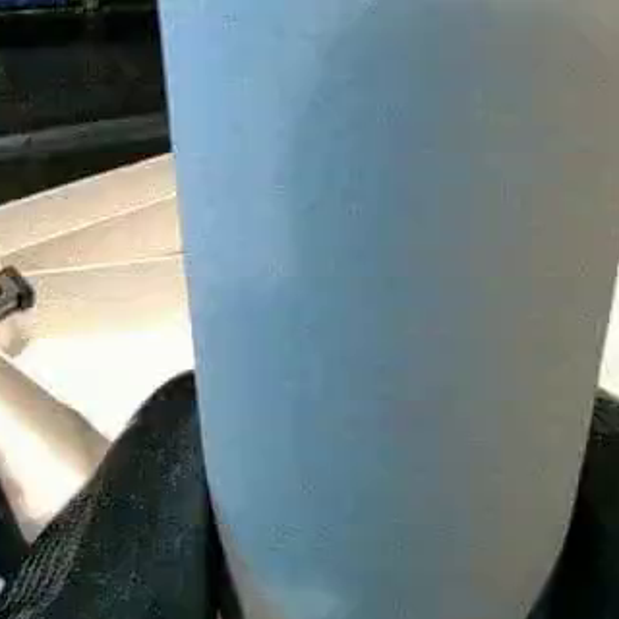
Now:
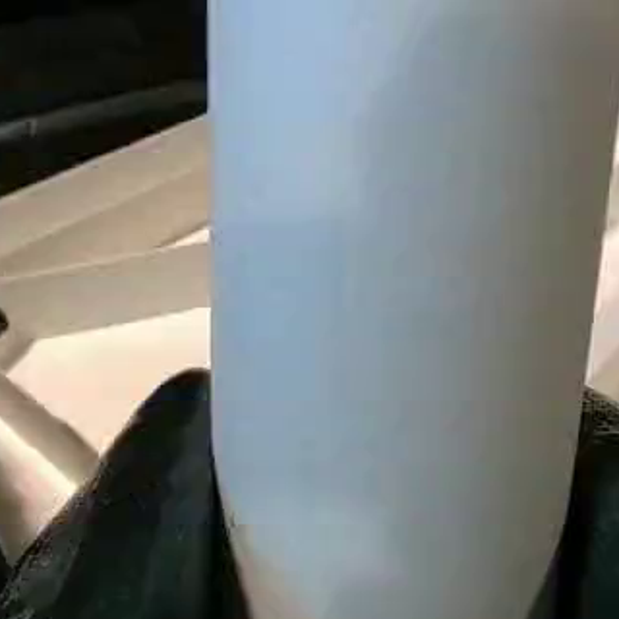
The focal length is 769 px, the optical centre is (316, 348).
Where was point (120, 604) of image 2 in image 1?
on the gripper
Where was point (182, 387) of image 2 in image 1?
on the gripper
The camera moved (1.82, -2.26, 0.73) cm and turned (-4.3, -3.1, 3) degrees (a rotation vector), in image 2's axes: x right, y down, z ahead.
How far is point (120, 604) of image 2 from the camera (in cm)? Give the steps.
Same point in image 1: it moves with the camera, so can't triangulate
Estimated depth ≈ 6.3 cm
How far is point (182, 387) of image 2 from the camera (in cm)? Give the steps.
Same point in image 1: it moves with the camera, so can't triangulate
Estimated depth ≈ 9.3 cm
